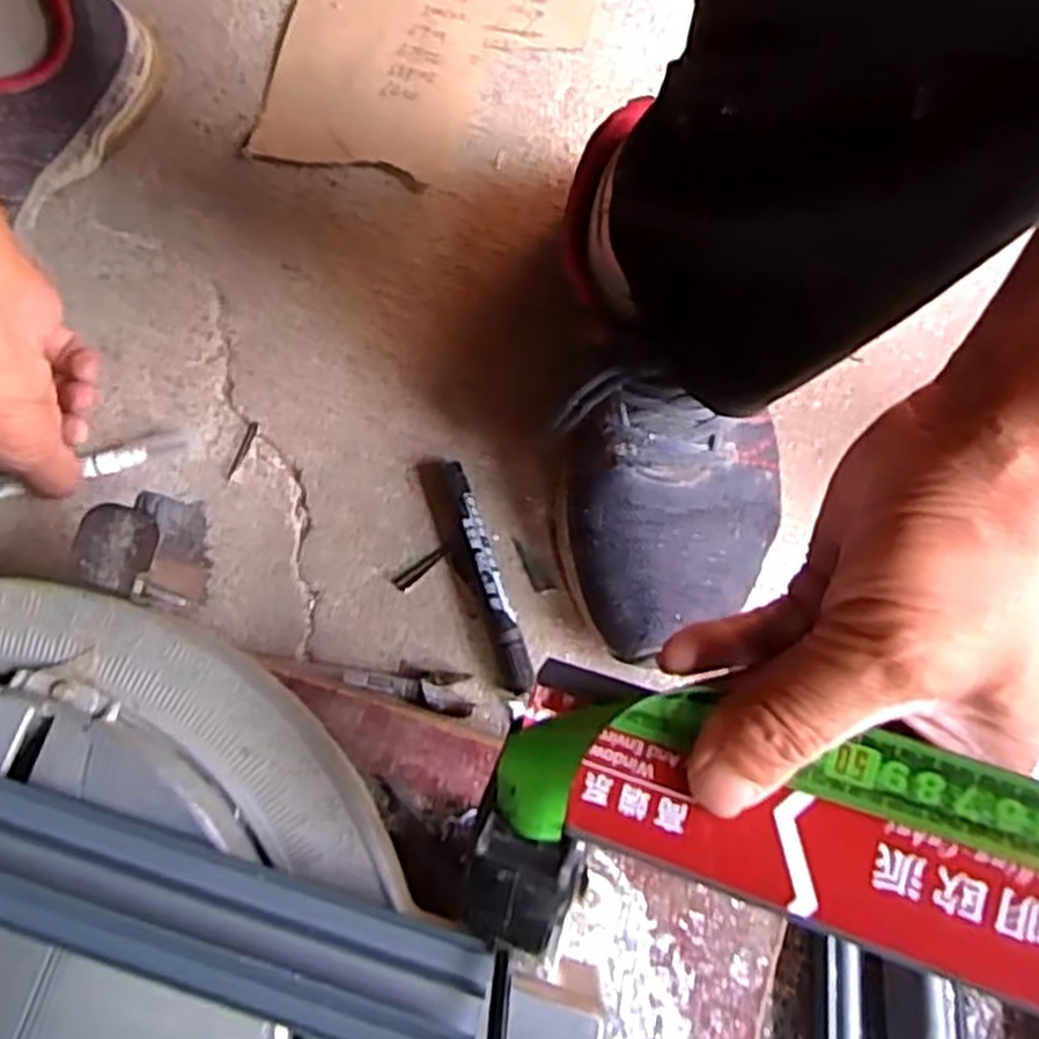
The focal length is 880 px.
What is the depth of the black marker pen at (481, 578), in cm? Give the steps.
Edge pixels: (446, 462), (526, 695)
True size parallel to the image plane ~ 12.9 cm
Size in the image = sqrt((526 - 446)**2 + (695 - 462)**2) = 246 px
Depth = focal length * true size / size in the image = 880 * 12.9 / 246 = 46.1 cm
